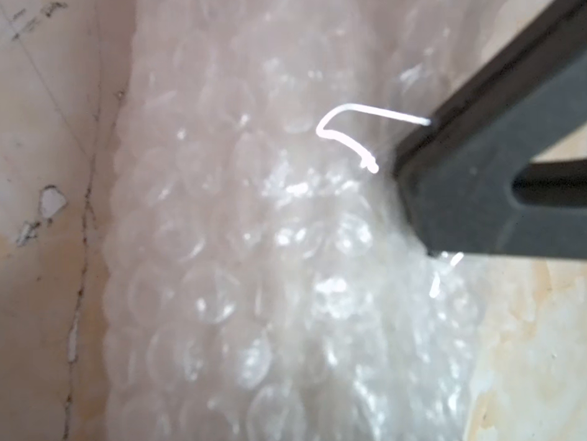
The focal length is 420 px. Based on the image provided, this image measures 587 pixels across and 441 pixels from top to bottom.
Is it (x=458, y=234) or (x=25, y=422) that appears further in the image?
(x=25, y=422)

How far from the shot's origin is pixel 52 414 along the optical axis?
3.97 inches

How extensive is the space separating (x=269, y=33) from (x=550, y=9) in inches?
1.68

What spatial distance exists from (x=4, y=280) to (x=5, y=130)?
3.4 centimetres

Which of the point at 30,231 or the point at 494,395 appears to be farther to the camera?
the point at 494,395

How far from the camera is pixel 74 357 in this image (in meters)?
0.104

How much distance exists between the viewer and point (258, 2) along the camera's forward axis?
0.218 feet

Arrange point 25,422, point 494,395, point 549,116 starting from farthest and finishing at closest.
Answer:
point 494,395, point 25,422, point 549,116

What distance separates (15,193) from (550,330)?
20.6 centimetres

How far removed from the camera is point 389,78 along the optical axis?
0.228 feet

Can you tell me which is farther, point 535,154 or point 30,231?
point 30,231

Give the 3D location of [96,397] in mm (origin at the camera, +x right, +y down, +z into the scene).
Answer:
(-50, 42, 106)

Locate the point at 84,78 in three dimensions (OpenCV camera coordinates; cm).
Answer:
(-5.5, -3.5, 11.0)

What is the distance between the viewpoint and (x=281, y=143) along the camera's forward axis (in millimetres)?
66

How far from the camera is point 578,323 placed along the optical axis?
0.194 m

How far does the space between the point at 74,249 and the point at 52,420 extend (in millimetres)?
39

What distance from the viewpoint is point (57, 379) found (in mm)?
102

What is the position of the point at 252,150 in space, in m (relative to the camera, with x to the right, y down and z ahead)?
(-0.006, -0.010, 0.065)

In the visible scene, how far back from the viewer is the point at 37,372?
100mm

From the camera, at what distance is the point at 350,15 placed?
0.222ft

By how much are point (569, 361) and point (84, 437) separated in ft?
0.644

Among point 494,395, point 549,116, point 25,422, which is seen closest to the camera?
point 549,116

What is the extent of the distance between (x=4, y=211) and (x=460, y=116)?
0.335ft
